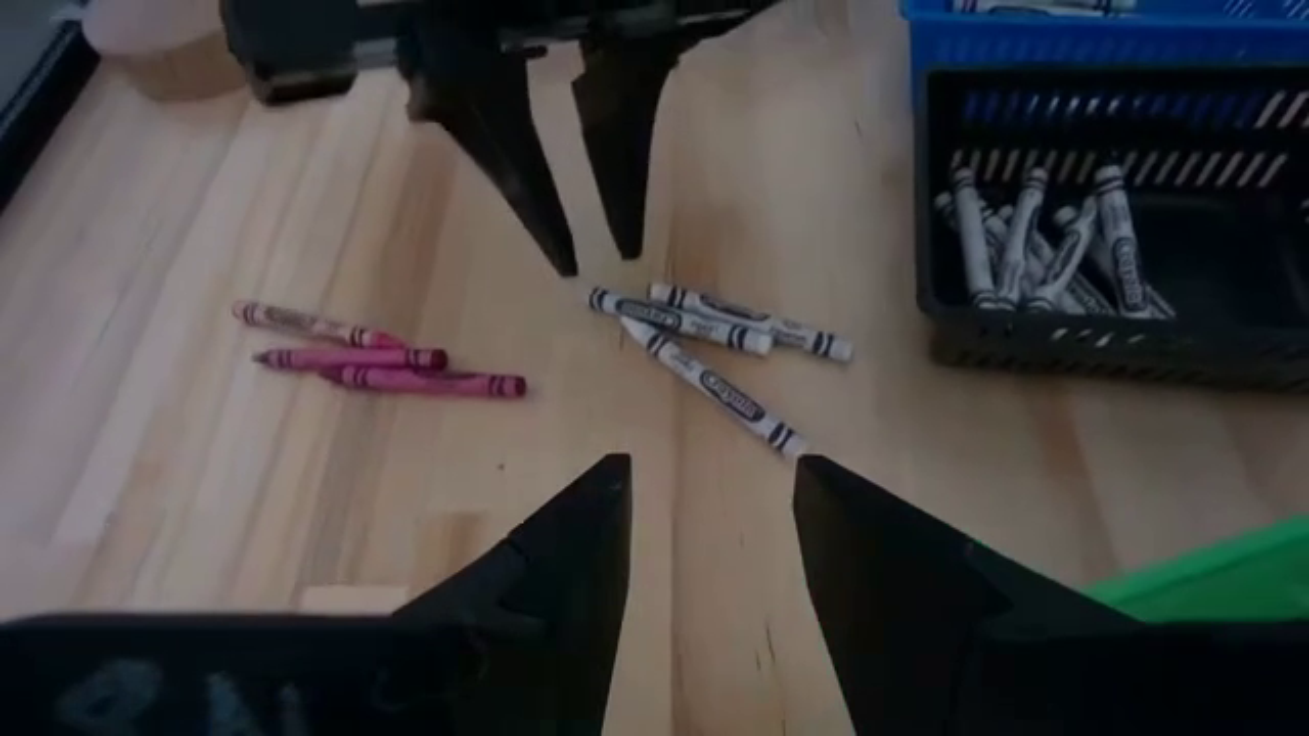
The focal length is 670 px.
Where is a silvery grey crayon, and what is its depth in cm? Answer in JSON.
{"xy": [792, 336], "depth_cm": 25.0}
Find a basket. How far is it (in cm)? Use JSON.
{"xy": [1201, 129], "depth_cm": 23.6}
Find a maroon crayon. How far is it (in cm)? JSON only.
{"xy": [379, 379], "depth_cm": 26.7}
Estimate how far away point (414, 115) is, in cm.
21.4
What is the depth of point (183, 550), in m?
0.249
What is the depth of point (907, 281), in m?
0.261
